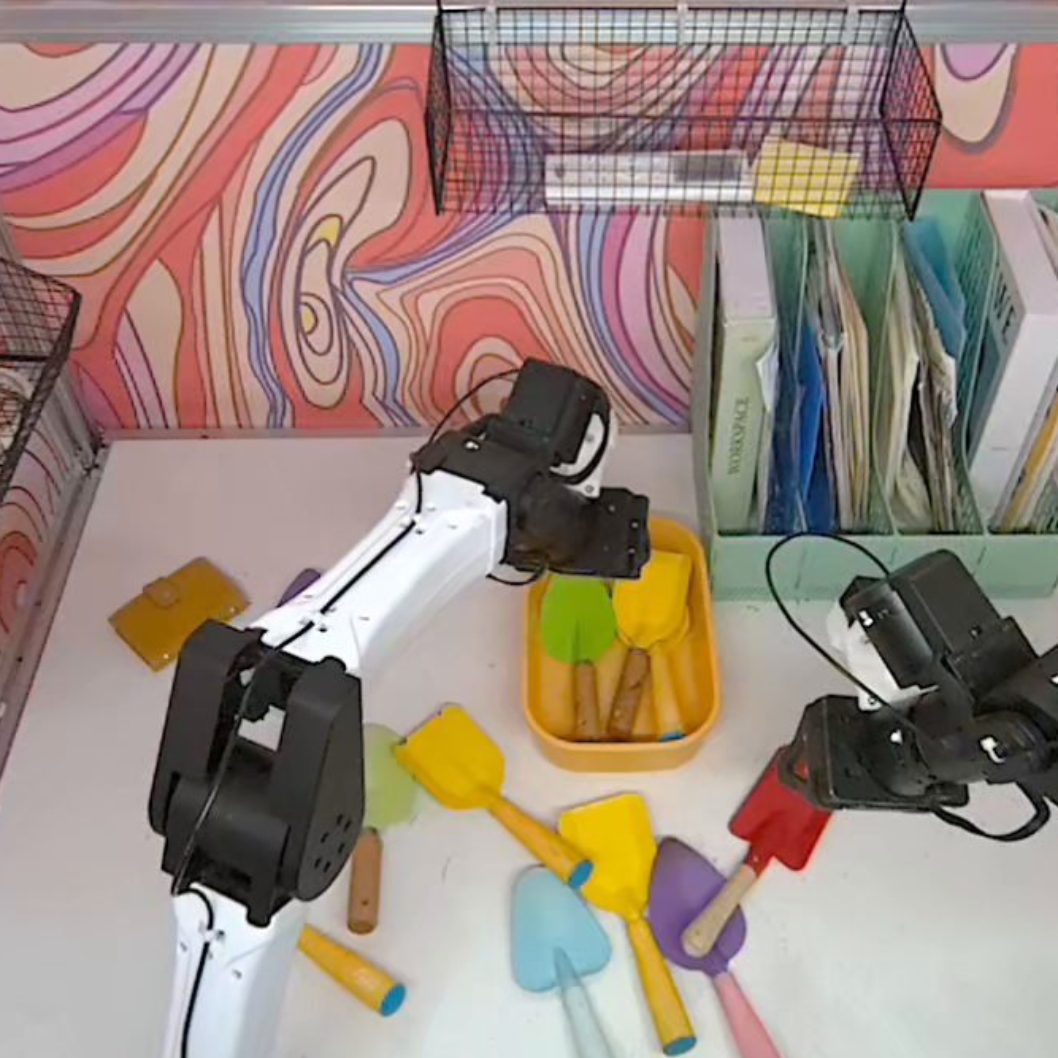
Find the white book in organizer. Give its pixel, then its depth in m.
(1052, 370), 0.985 m
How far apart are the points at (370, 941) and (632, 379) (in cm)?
61.9
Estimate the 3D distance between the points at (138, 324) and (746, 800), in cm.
75.0
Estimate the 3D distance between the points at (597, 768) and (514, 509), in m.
0.336
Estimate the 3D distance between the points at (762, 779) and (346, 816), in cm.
45.8
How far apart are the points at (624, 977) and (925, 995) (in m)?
0.224
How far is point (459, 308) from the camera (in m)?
1.157
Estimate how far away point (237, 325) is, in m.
1.165
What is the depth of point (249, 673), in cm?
59.5
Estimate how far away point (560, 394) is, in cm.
78.3
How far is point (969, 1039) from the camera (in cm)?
85.1
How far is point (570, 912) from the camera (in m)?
0.889
